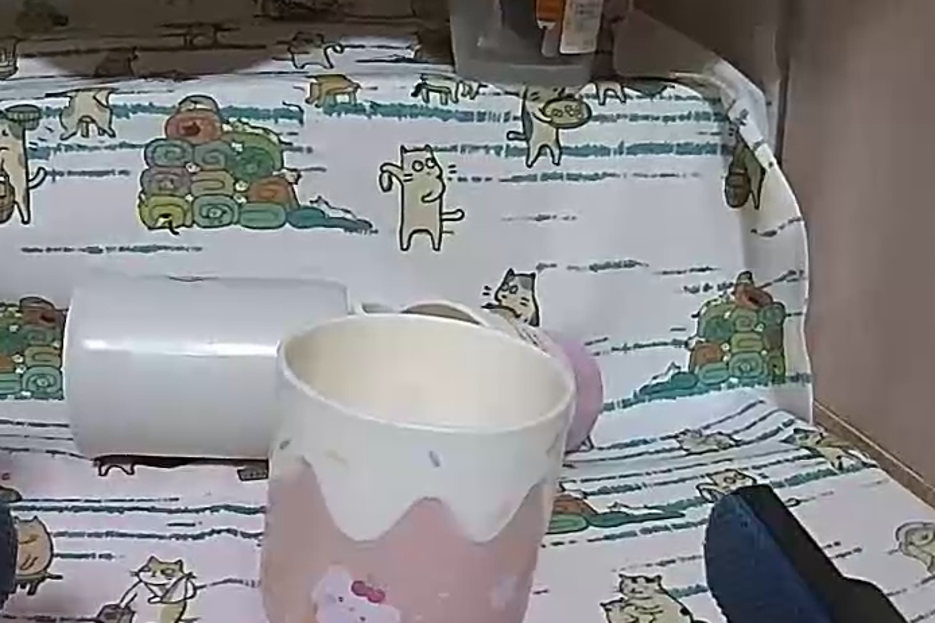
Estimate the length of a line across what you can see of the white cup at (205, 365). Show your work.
Real size ≈ 7.3 cm
Edges: (204, 460), (206, 280)
Apparent size = √((206 - 204)² + (460 - 280)²) = 180 px
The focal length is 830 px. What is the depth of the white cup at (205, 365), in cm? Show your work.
Distance = focal length × real size / apparent size = 830 × 7.3 / 180 = 33.7 cm
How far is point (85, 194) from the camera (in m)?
0.37
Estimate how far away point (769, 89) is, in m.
0.42
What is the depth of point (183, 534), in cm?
29.2
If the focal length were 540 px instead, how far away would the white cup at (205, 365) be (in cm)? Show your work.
Distance = focal length × real size / apparent size = 540 × 7.3 / 180 = 21.9 cm
